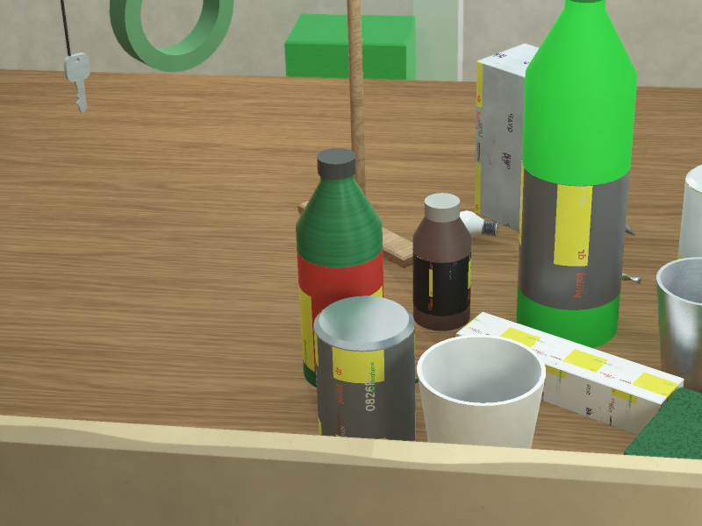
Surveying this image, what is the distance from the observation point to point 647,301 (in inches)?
47.81

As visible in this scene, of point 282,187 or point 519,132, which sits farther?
point 282,187

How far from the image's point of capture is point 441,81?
1.70 m

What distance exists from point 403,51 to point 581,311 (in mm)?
1835

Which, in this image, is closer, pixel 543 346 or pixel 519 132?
pixel 543 346

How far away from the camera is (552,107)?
1.05 m

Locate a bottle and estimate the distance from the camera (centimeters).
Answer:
(335, 246), 103.5 centimeters

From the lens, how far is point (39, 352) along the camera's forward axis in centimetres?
116.7

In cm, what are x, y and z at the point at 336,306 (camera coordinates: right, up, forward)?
(-1.1, -3.2, 100.6)

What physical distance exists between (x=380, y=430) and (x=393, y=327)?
0.258 feet

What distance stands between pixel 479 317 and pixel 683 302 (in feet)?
0.58

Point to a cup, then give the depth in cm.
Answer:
(481, 382), 98.2 cm

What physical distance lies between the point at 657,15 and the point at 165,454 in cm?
323.2

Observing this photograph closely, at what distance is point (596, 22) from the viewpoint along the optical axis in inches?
40.71

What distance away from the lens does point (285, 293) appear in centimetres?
124.5

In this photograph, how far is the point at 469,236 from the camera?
3.795 feet

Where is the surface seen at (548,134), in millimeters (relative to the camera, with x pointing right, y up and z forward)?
(155, 101, 1061)

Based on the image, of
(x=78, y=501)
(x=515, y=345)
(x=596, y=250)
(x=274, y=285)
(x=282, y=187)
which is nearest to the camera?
(x=78, y=501)

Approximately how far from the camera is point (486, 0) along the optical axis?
3.65 m
